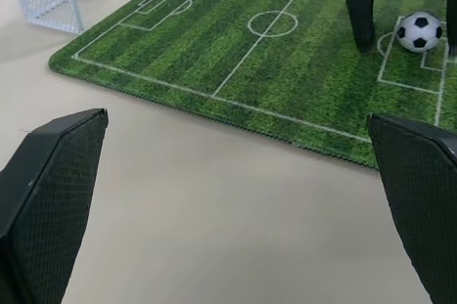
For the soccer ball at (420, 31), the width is 2.3 cm.
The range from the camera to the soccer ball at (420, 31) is 21.5 cm.
